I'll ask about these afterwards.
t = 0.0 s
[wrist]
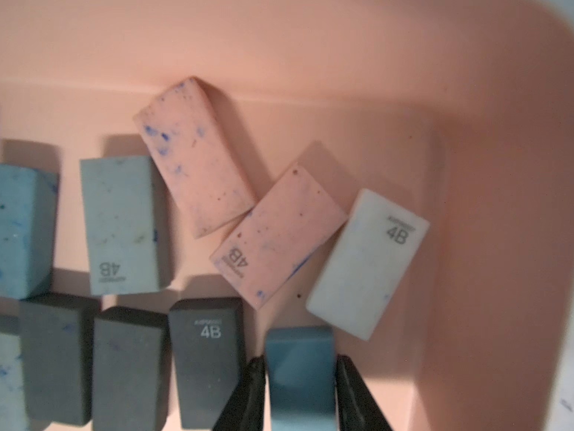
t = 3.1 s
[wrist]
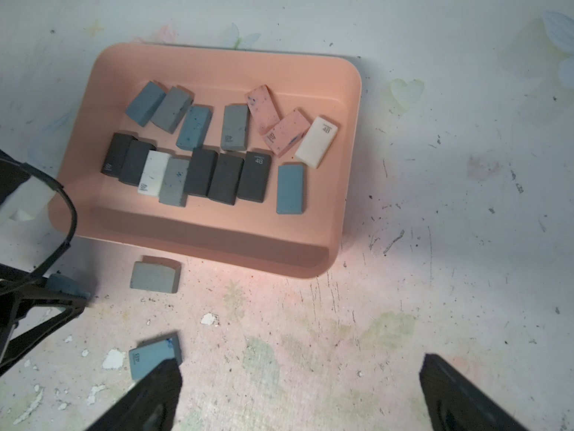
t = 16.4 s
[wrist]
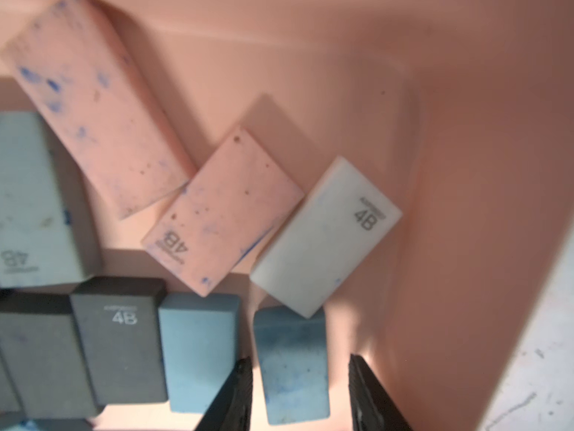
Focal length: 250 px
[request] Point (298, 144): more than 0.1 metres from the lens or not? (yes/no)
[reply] No.
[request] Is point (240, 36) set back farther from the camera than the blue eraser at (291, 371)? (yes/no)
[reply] No.
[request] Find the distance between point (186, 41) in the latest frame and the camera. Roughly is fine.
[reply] That's 0.07 metres.
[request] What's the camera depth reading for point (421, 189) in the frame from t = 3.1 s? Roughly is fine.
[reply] Somewhere near 0.24 metres.
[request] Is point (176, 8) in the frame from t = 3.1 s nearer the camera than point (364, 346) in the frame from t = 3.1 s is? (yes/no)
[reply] No.
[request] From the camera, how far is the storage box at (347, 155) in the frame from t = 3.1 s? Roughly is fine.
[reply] Somewhere near 0.23 metres.
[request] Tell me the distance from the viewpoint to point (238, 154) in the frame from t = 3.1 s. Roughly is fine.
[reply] I'd say 0.27 metres.
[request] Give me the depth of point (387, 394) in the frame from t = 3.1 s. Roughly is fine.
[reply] Somewhere near 0.21 metres.
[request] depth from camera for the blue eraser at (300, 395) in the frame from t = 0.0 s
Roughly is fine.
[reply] 0.09 metres, roughly.
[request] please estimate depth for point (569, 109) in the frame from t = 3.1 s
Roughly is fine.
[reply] It's about 0.23 metres away.
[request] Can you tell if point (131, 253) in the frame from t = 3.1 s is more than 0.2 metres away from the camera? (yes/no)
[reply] Yes.
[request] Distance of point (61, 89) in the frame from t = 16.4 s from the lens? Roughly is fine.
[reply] Roughly 0.06 metres from the viewpoint.
